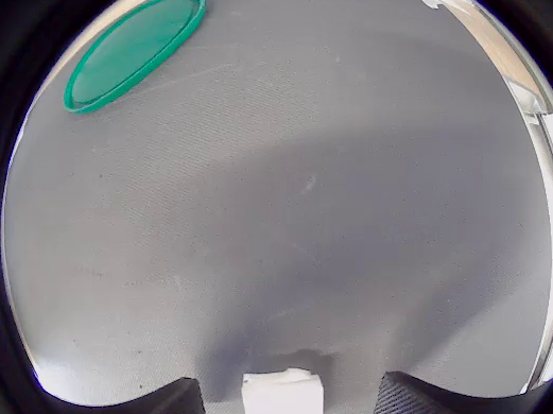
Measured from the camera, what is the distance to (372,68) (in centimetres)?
9.2

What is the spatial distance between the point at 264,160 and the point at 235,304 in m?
0.042

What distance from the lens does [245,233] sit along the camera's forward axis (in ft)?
0.279

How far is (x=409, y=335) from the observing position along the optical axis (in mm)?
83

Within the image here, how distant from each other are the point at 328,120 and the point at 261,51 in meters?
0.037

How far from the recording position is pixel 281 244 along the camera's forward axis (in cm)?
8.5

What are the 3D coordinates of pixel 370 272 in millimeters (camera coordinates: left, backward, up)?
(-28, -85, -19)

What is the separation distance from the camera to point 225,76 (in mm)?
90

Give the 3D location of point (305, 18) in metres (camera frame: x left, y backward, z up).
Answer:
(-0.009, -0.094, 0.080)

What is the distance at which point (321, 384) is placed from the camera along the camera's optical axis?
7.3cm

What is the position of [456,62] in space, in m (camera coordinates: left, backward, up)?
(-0.084, -0.095, 0.076)

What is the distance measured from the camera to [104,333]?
80 mm

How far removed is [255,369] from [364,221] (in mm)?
57

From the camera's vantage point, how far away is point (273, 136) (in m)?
0.088

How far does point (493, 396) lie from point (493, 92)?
0.563 ft

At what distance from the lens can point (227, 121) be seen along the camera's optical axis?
88 millimetres

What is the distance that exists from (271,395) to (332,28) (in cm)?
13.2
